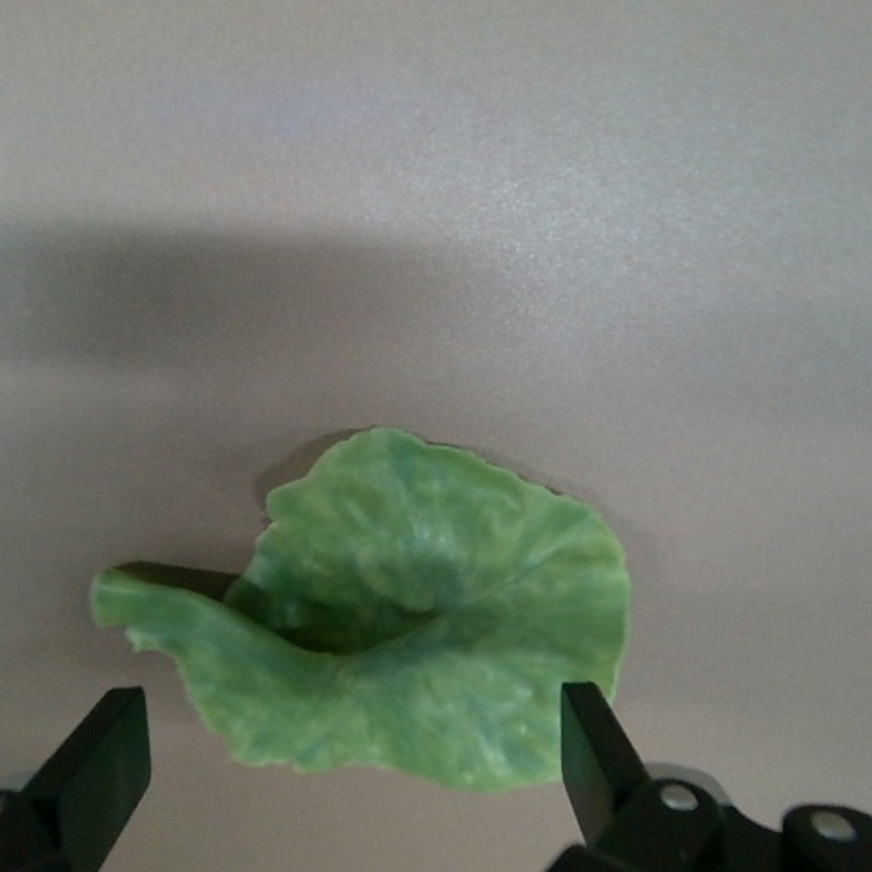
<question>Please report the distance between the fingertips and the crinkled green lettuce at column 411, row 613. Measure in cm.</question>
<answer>3.5</answer>
